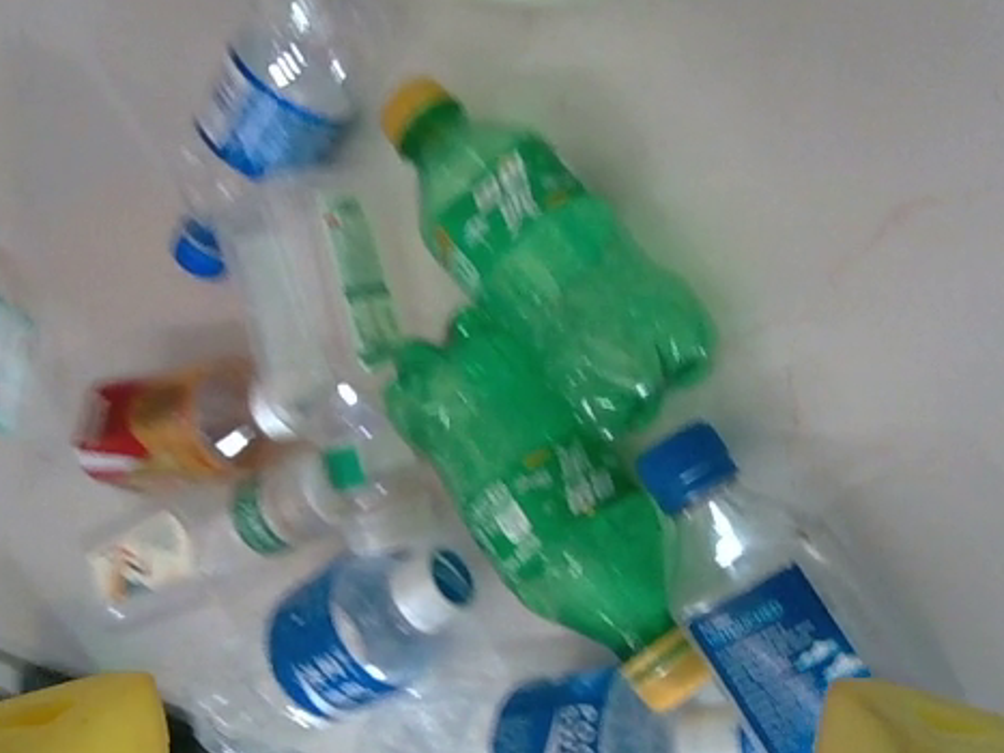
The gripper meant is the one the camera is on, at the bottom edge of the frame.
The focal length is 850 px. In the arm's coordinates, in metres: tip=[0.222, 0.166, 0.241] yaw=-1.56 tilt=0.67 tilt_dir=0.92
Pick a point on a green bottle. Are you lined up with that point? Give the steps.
Green bottle: pixel (538, 248)
Where the gripper would land if lowered vertically: (846, 471)
Gap right in the picture ≈ -0.090 m
Gap up in the picture ≈ 0.075 m
Picture right, in the arm's axes = (cos(yaw), sin(yaw)) = (cos(-1.56), sin(-1.56)) = (0.011, -1.000)
Picture up, in the arm's axes = (-sin(yaw), cos(yaw)) = (1.000, 0.011)
Move = gap right × picture right + gap up × picture up = -0.090 × (0.011, -1.000) + 0.075 × (1.000, 0.011) = (0.074, 0.091) m
Target = tip + move = (0.222, 0.166) + (0.074, 0.091) = (0.296, 0.257) m
Distance to move = √(0.074² + 0.091²) = 0.117 m
Lined up (within 0.02 m)? 0.117 ≥ 0.02, so no
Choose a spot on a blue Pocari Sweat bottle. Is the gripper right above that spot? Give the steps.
Blue Pocari Sweat bottle: pixel (351, 635)
Where the gripper would land if lowered vertically: (846, 471)
Gap right in the picture ≈ -0.176 m
Gap up in the picture ≈ -0.075 m
Picture right, in the arm's axes = (cos(yaw), sin(yaw)) = (cos(-1.56), sin(-1.56)) = (0.011, -1.000)
Picture up, in the arm's axes = (-sin(yaw), cos(yaw)) = (1.000, 0.011)
Move = gap right × picture right + gap up × picture up = -0.176 × (0.011, -1.000) + (-0.075) × (1.000, 0.011) = (-0.077, 0.175) m
Target = tip + move = (0.222, 0.166) + (-0.077, 0.175) = (0.145, 0.341) m
Distance to move = √((-0.077)² + 0.175²) = 0.191 m
Lined up (within 0.02 m)? 0.191 ≥ 0.02, so no
